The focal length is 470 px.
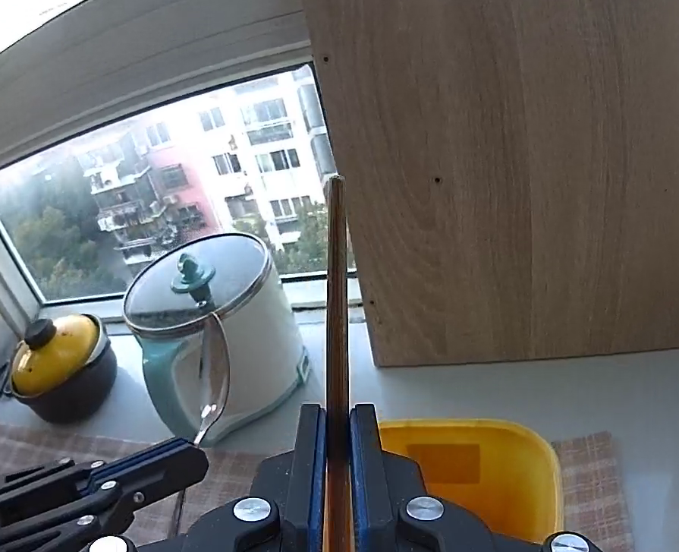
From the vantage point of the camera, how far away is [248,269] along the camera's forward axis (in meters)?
0.454

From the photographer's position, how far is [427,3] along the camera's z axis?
0.331m

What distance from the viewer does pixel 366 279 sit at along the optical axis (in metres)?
0.464

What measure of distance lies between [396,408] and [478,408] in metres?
0.084

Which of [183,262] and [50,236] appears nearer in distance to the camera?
[183,262]

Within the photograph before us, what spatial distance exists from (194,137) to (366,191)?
257mm

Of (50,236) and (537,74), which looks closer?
(537,74)

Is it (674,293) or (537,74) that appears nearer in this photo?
(537,74)

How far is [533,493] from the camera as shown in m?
0.251

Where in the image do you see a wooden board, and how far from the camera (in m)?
(567, 157), 0.365 m

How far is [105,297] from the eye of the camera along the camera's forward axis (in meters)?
0.734

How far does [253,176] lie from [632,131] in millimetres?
431

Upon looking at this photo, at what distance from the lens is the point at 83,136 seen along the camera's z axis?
0.559 metres

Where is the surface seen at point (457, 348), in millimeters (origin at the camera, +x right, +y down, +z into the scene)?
(125, 76, 481)

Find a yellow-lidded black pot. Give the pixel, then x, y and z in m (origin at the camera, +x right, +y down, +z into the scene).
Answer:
[62, 366], at (-0.346, 0.109, 0.501)

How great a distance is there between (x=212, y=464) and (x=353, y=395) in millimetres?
167

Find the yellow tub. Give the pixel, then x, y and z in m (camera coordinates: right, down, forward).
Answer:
(483, 476), at (0.100, 0.137, 0.291)

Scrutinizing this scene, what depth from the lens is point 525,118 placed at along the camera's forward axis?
14.13 inches

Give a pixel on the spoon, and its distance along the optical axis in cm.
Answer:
[212,385], 42.4 cm

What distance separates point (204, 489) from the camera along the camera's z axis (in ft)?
1.375

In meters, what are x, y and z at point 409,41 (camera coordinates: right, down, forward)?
(0.058, -0.195, 0.351)

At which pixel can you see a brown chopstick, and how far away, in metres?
(335, 324), 0.140 metres
